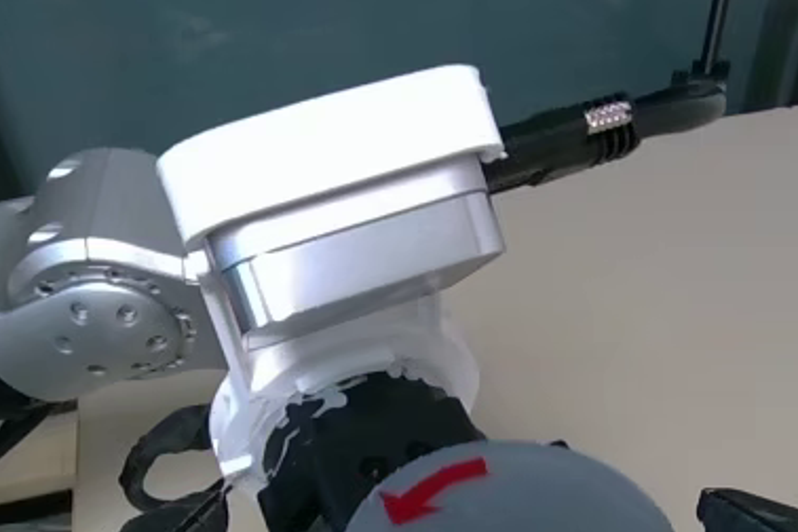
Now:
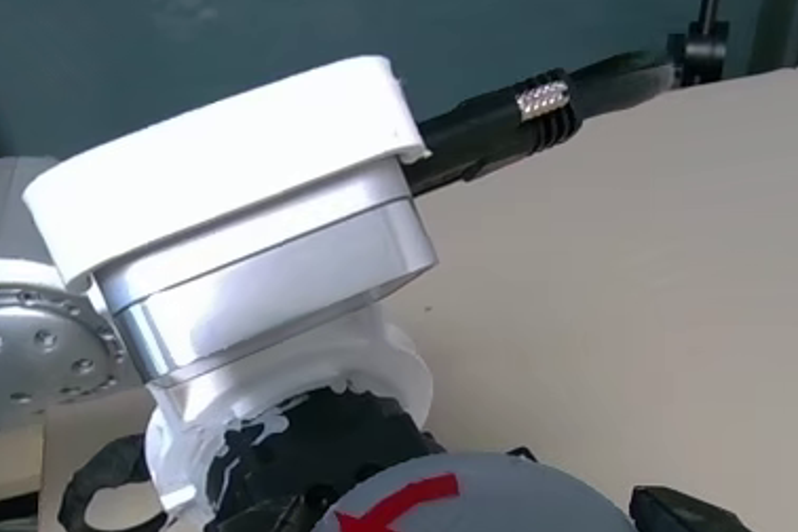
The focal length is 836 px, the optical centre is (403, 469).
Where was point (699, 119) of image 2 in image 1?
[701, 149]
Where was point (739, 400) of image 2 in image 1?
[739, 411]
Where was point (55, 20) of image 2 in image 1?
[77, 35]
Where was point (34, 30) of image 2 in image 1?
[55, 44]
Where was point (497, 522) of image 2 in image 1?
moved
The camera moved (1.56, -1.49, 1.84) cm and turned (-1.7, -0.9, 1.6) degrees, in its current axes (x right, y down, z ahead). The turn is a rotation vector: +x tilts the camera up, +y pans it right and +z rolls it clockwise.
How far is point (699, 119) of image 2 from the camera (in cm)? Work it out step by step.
Match in image 1: (701, 149)
Lens distortion: small
Without the rotation = (701, 149) rotated by (1.7, 0.9, -1.6) degrees = (710, 110)
Shift in x = 710 - 699 = 11 px
Pixels from centre = 710 - 403 = 307 px
Depth = (focal length * move right - pixels from centre * move ahead) / shift = (836 * 1.56 - 307 * 1.84) / 11 = (1304.16 - 564.88) / 11 = 739.28 / 11 = 67.2 cm
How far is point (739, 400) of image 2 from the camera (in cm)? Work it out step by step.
Match in image 1: (739, 411)
Lens distortion: small
Without the rotation = (739, 411) rotated by (1.7, 0.9, -1.6) degrees = (753, 376)
Shift in y = 376 - 400 = -24 px
Pixels from centre = 376 - 469 = -93 px
Depth = (focal length * move down - pixels from centre * move ahead) / shift = (836 * (-1.49) - (-93) * 1.84) / (-24) = (-1245.64 - (-171.12)) / (-24) = -1074.52 / (-24) = 44.8 cm
